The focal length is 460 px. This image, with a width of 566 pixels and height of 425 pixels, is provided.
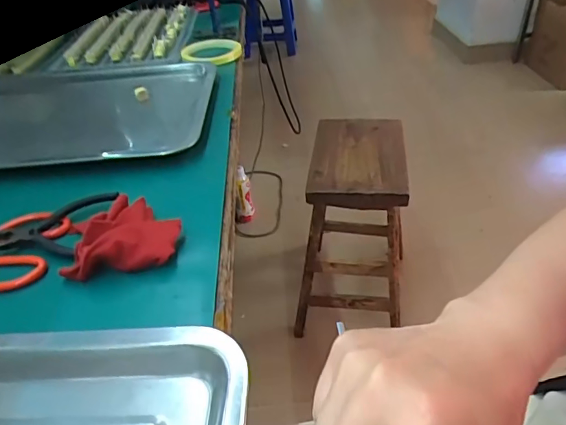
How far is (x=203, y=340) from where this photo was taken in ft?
0.946

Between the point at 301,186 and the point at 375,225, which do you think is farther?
the point at 301,186

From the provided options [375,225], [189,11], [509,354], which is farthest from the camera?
[375,225]

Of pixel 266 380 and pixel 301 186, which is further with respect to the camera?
pixel 301 186

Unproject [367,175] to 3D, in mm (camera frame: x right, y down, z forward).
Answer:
(174, -77, 947)

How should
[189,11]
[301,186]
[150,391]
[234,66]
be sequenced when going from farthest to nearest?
[301,186] > [189,11] > [234,66] > [150,391]

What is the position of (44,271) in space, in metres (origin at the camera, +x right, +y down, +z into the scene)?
(-0.193, 0.047, 0.373)

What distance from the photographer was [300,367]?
3.625 ft

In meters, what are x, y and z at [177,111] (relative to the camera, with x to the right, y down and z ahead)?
(-0.150, -0.145, 0.657)

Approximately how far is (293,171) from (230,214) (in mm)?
1321

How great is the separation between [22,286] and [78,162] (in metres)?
0.158

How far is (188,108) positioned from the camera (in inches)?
25.96

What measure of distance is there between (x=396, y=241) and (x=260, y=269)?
509 mm

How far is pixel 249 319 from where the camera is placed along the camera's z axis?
1.208m

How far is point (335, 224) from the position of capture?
1304 mm

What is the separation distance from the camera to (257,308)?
1240mm

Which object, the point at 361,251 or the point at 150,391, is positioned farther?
the point at 361,251

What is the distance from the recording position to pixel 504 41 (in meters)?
2.389

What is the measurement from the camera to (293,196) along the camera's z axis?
1.714m

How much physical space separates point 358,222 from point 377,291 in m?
0.255

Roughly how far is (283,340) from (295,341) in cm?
3.1

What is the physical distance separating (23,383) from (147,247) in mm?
123

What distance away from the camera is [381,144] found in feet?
3.449
